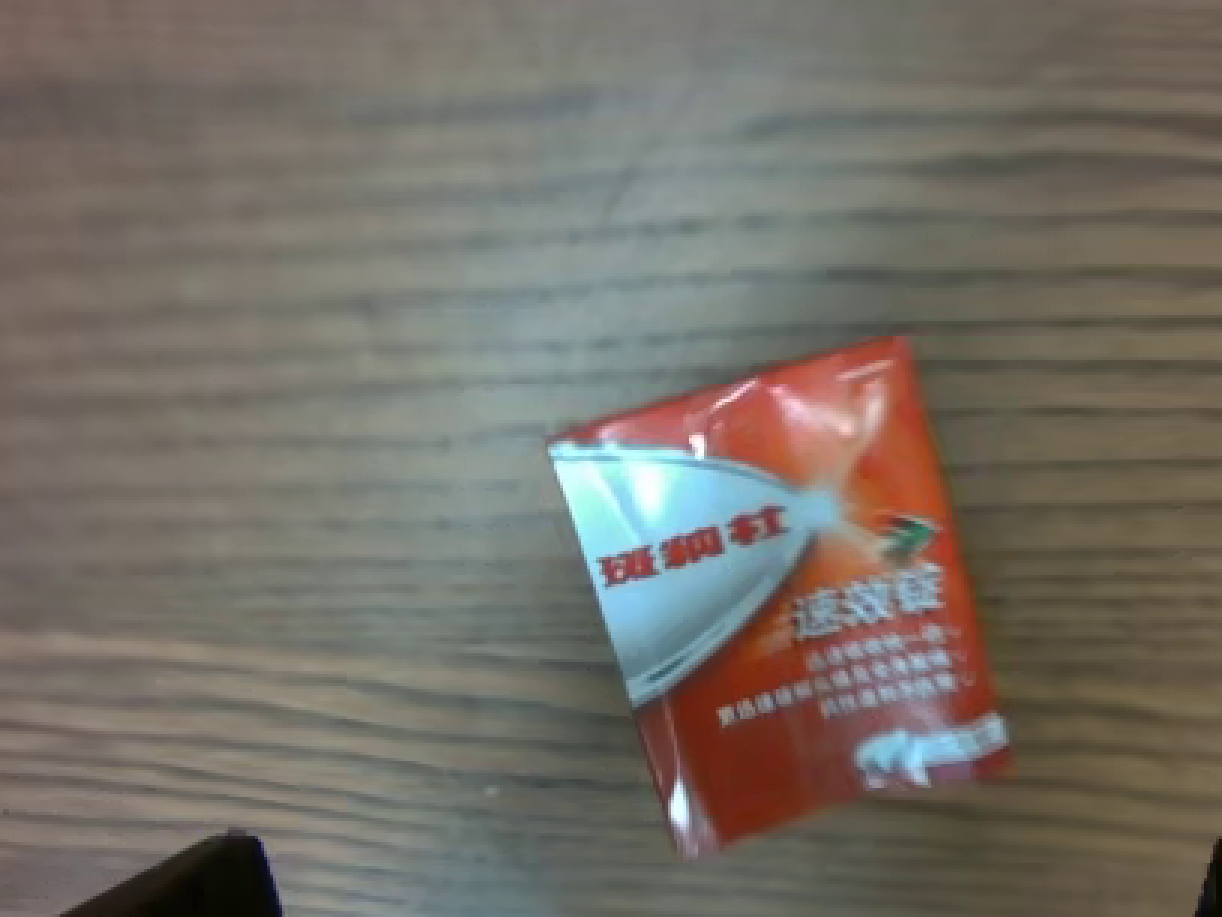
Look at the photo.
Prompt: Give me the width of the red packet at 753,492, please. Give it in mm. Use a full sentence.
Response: The estimated width of the red packet at 753,492 is 68 mm.

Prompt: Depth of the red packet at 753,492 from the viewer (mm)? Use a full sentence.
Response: The depth of the red packet at 753,492 is 184 mm.

